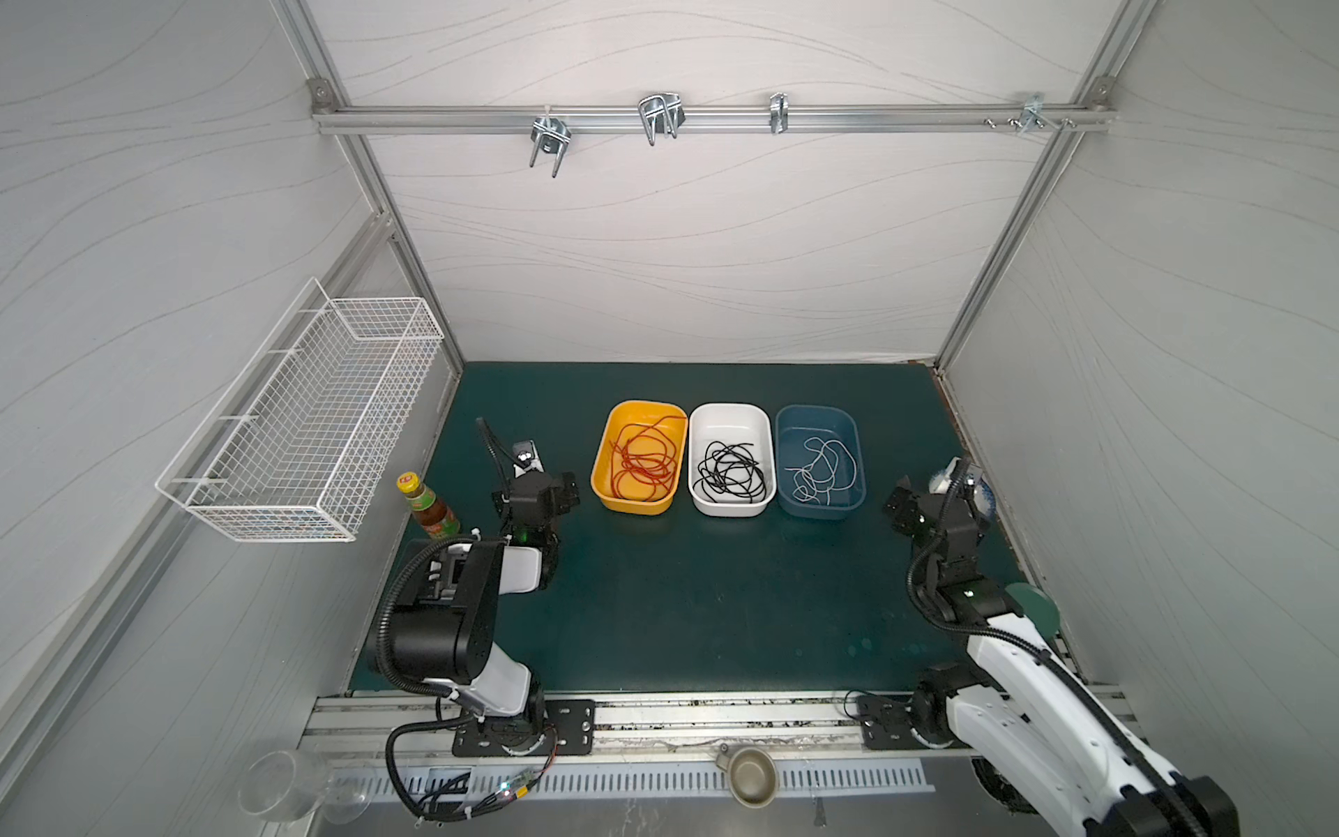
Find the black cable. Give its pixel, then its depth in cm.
(727, 469), 102.4 cm
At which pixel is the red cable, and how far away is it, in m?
(646, 461), 1.056 m
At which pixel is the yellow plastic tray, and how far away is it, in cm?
(637, 459), 101.6 cm
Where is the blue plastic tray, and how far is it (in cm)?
(821, 456), 104.3 cm
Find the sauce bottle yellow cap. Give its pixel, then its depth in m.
(432, 515), 0.856 m
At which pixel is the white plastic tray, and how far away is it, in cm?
(732, 446), 106.8 cm
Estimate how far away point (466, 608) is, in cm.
46.6
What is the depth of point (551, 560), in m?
0.723
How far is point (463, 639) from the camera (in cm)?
45.0
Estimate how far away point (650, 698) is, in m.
0.780
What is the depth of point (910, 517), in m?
0.750
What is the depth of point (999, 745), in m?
0.574
